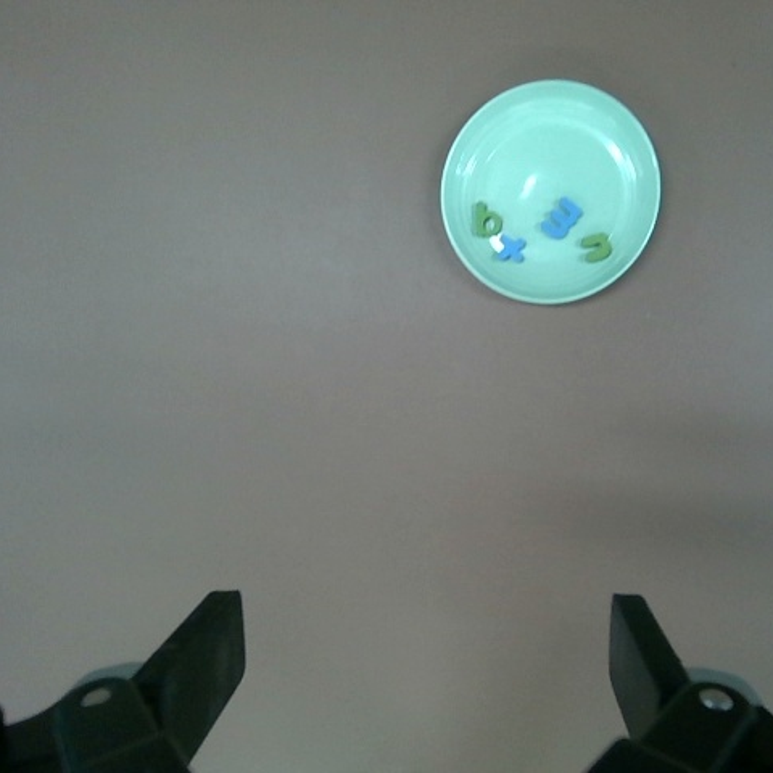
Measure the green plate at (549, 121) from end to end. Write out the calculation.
Actual size ≈ 20.2 cm
Edges: (550, 81), (550, 305)
Apparent size = 305 − 81 = 224 px
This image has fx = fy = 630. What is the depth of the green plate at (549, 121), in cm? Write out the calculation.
Distance = focal length × actual size ÷ apparent size = 630 × 20.2 ÷ 224 = 56.8 cm
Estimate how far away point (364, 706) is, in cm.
66.4
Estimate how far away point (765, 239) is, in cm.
57.9
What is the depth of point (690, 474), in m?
0.608
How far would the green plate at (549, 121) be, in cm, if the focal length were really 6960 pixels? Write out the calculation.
Distance = focal length × actual size ÷ apparent size = 6960 × 20.2 ÷ 224 = 627.6 cm
